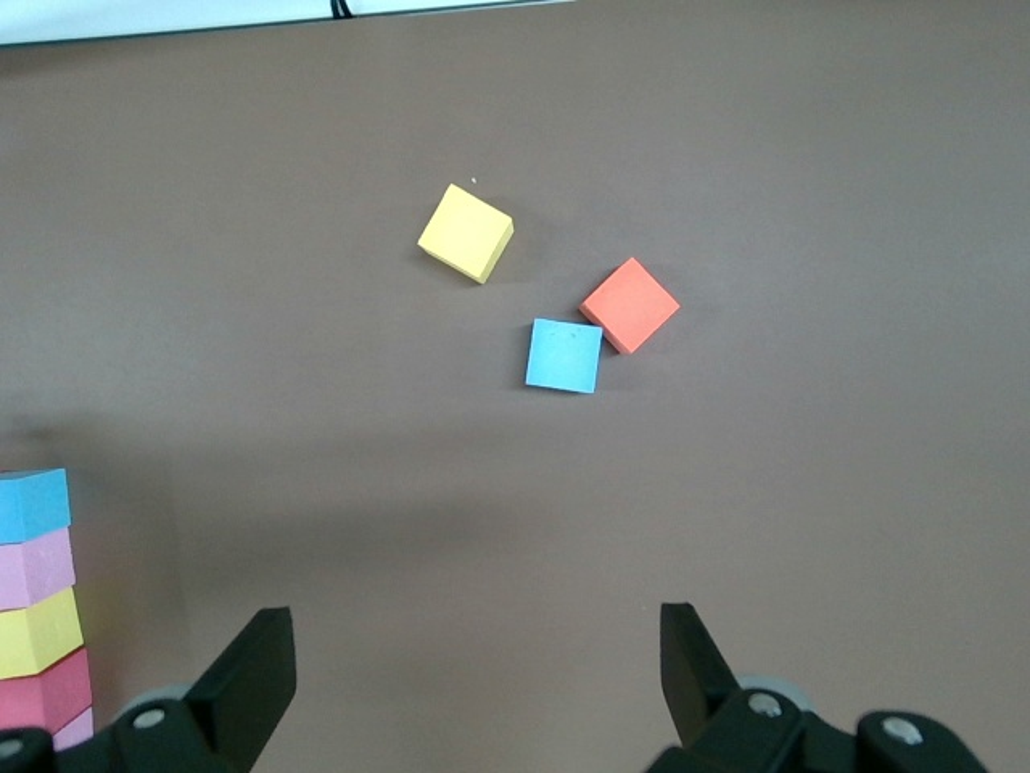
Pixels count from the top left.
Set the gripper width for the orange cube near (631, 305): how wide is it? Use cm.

6 cm

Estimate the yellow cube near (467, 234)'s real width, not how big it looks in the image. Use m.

0.07 m

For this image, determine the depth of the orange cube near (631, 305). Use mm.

543 mm

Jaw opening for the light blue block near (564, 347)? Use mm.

61 mm

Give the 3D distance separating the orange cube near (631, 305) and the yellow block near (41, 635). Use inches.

25 in

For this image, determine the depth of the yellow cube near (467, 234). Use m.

0.54 m

